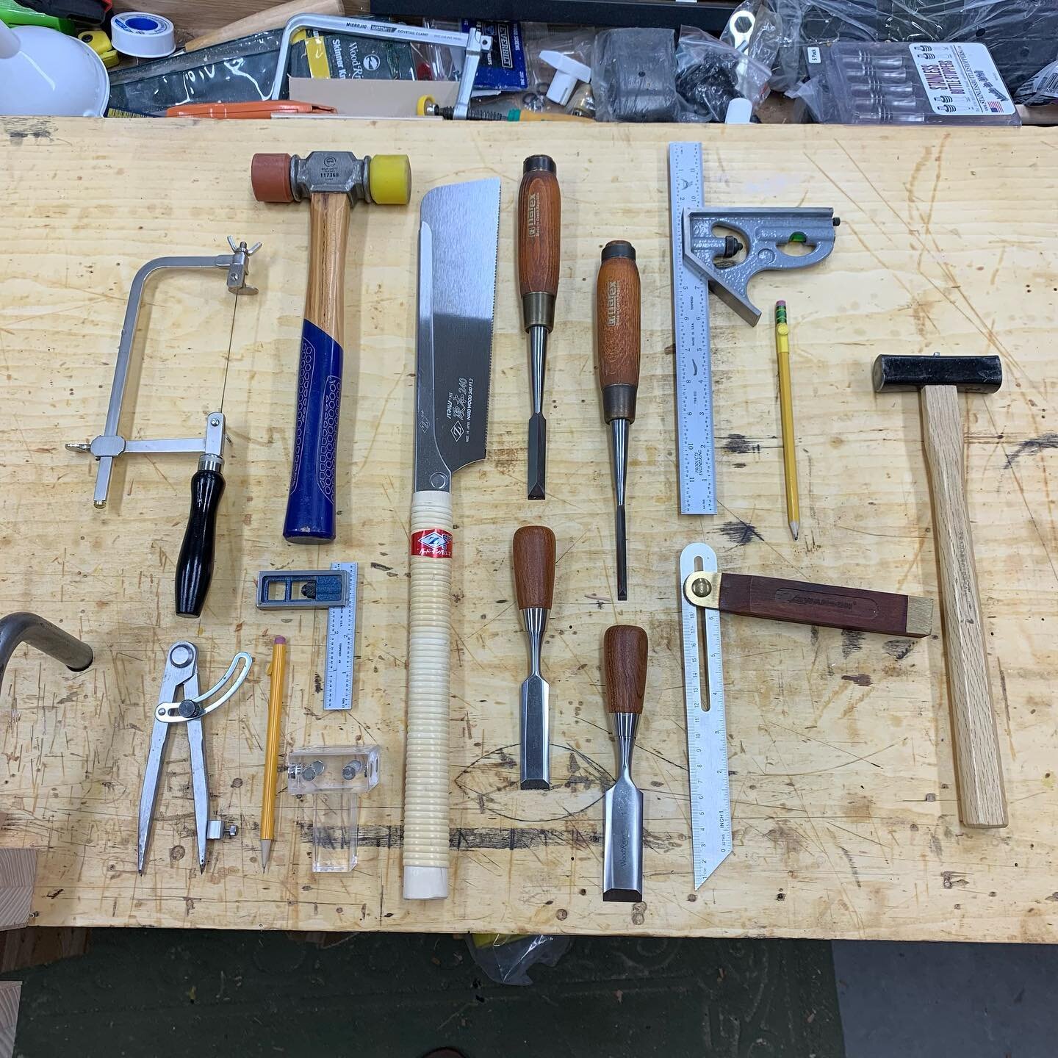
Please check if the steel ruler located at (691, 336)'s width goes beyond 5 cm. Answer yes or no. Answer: No
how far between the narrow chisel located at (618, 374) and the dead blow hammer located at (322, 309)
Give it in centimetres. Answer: Estimated: 24.7 cm.
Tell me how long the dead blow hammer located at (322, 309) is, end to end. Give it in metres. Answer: I'd guess 0.320 m.
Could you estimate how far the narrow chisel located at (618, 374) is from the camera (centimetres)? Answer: The camera is 78.5 cm from the narrow chisel located at (618, 374).
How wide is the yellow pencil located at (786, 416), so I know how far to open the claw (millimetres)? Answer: The yellow pencil located at (786, 416): about 9 mm.
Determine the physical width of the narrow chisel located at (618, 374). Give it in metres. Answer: I'd put it at 0.031 m.
